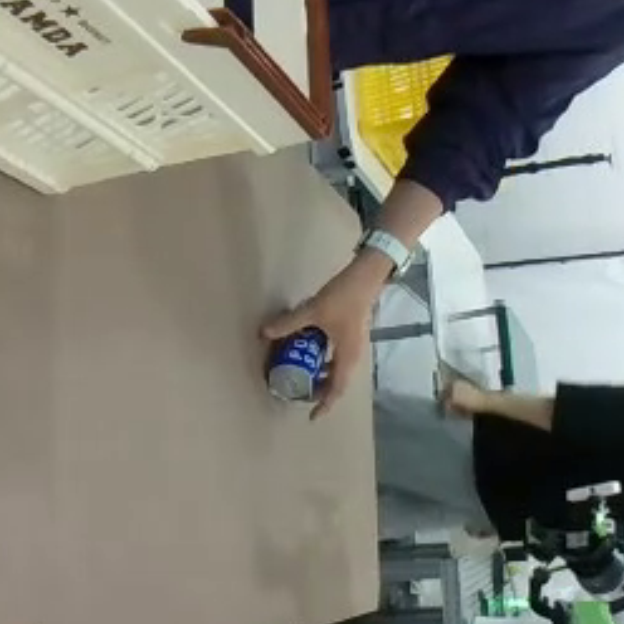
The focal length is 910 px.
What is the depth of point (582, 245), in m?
4.73
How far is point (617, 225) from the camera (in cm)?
465.5
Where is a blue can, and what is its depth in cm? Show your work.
Pixel: (295, 366)
Opposite edges: (288, 398), (305, 327)
Span in pixels = √((305 − 288)² + (398 − 327)²) = 73 px
Actual span ≈ 7.9 cm
Depth = focal length × actual span ÷ span in pixels = 910 × 7.9 ÷ 73 = 98.5 cm
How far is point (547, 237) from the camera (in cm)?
483.2
